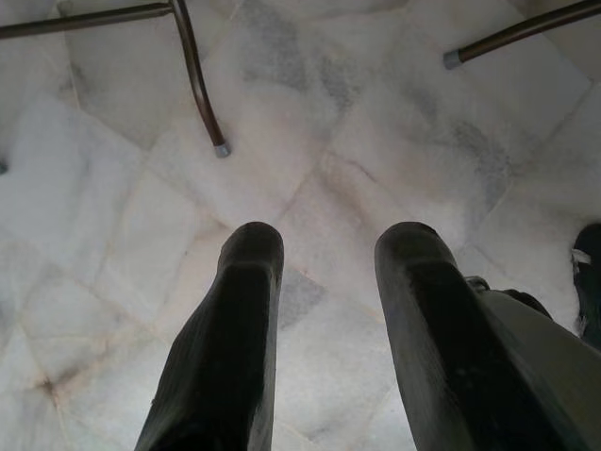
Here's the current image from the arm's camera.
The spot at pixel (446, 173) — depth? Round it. 61 centimeters
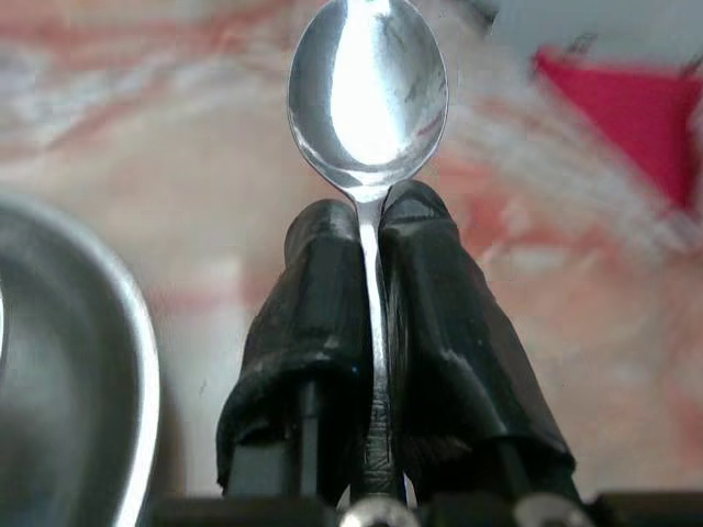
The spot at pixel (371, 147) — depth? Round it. 11 centimeters
